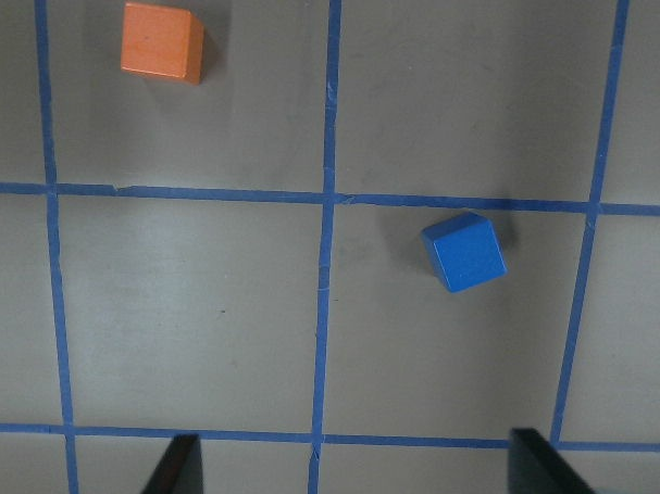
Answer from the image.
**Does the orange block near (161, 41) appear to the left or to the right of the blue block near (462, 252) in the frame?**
Left.

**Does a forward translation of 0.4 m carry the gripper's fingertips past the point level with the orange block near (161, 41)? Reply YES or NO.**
YES.

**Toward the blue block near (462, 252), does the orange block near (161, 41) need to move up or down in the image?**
Down.

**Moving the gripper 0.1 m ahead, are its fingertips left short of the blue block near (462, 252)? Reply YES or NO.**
YES.

